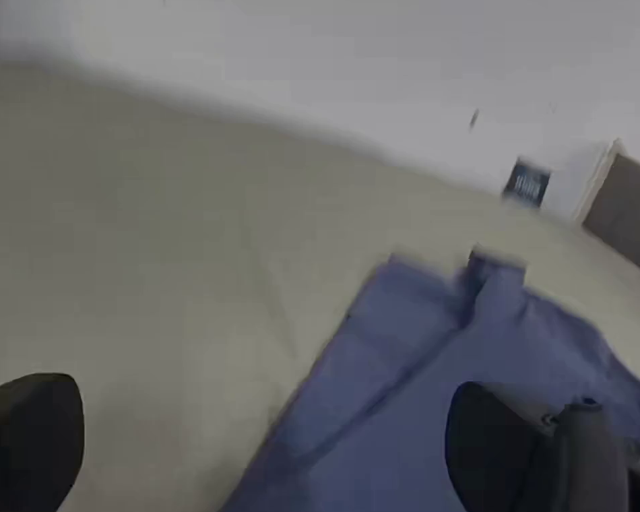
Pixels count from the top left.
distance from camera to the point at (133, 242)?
Approximately 35.4 cm.
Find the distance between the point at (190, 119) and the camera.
Approximately 75.2 cm.
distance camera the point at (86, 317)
Approximately 26.2 cm.
